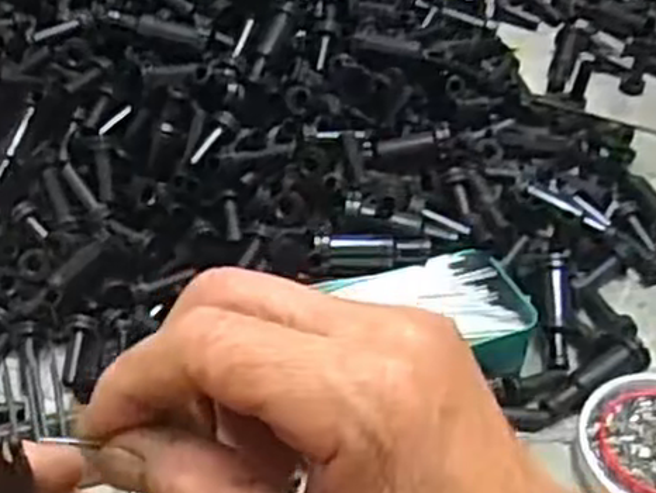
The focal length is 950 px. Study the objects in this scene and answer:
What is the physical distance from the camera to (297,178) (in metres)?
0.559

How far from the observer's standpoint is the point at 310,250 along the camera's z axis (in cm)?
51.6

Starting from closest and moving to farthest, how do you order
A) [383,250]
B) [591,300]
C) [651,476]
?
[651,476] → [383,250] → [591,300]

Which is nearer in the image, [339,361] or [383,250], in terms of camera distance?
[339,361]

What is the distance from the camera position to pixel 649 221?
62.8cm

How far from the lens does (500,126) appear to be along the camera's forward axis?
2.173ft

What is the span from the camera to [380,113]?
632mm

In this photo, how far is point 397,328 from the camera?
0.215 metres

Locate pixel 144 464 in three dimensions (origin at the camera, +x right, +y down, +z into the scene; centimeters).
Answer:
(-4.2, 5.0, 21.5)

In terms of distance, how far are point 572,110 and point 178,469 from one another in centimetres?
55.8

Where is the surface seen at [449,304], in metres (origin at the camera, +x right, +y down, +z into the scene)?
(0.067, 0.033, 0.536)

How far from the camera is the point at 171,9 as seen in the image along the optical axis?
0.620m

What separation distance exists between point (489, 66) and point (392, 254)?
25.5 centimetres

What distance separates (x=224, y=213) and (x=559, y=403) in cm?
21.1

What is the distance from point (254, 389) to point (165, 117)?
0.378 metres

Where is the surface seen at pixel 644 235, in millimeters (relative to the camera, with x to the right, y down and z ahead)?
(199, -6, 616)

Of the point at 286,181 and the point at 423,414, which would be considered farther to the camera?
the point at 286,181

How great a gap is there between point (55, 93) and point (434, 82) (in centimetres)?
26.3

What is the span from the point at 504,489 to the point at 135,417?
0.280ft

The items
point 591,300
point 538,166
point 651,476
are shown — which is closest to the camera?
point 651,476

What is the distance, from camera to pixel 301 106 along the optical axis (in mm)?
584

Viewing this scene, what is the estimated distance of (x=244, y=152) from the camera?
1.775ft

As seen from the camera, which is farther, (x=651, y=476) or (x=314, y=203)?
(x=314, y=203)
